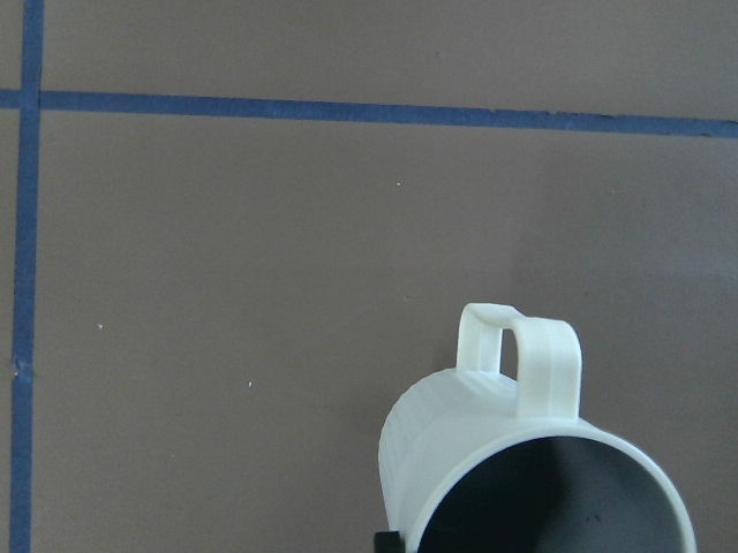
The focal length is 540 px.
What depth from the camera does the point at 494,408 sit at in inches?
7.58

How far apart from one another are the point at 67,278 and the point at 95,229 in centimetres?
2.7

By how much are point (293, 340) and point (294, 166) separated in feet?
0.29

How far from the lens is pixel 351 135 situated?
0.901 feet

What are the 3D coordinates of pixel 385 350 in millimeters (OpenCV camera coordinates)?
(8, 36, 274)

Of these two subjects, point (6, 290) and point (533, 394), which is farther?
point (6, 290)

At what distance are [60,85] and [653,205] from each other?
31.0cm

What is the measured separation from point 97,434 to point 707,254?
0.33 meters

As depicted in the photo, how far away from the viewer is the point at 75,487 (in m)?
0.26

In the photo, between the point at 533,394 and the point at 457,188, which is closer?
the point at 533,394

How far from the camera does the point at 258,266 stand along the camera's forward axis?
0.885 ft

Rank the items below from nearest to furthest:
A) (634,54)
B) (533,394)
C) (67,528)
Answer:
(533,394) → (67,528) → (634,54)

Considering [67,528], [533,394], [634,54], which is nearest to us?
[533,394]

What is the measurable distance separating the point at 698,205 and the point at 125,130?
0.988ft

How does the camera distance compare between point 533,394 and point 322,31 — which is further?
point 322,31

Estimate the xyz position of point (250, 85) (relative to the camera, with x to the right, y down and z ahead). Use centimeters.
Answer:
(-6.0, -9.8, 27.1)

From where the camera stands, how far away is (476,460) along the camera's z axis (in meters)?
0.16

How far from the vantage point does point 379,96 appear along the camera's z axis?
0.906 ft

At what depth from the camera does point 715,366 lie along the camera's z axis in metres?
0.29

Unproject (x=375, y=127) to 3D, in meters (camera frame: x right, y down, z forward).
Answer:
(0.003, -0.078, 0.276)

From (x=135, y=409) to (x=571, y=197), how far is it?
247mm

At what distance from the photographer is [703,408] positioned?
0.29m

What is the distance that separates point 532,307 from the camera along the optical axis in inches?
11.02
